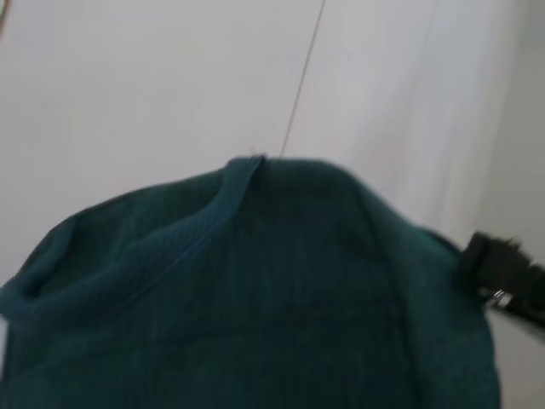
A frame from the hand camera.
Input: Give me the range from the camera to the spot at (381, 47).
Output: 0.804 meters
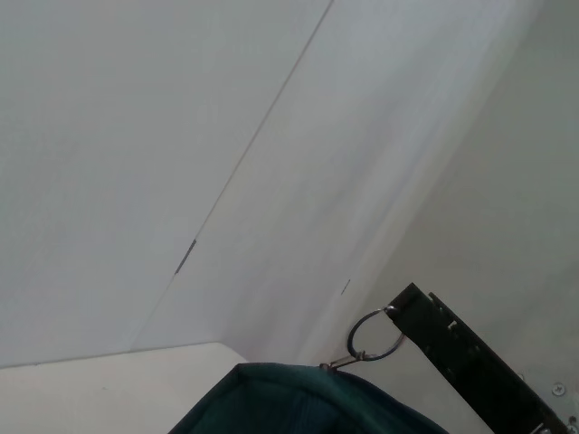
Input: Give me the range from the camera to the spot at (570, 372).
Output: 1.306 meters
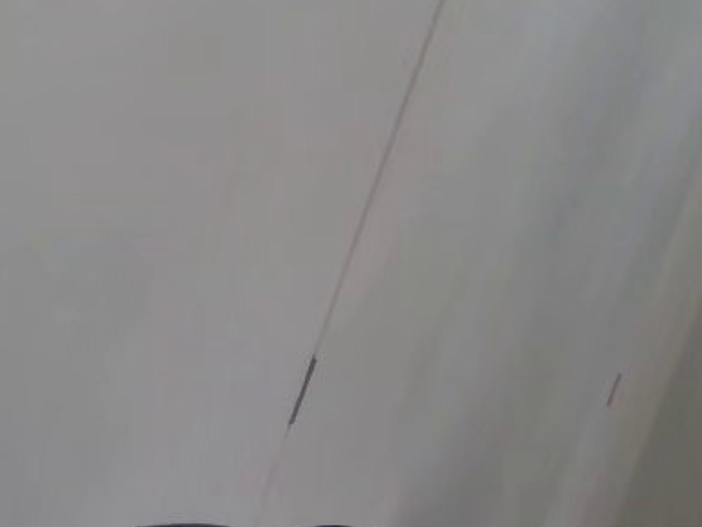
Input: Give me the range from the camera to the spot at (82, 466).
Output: 0.472 meters
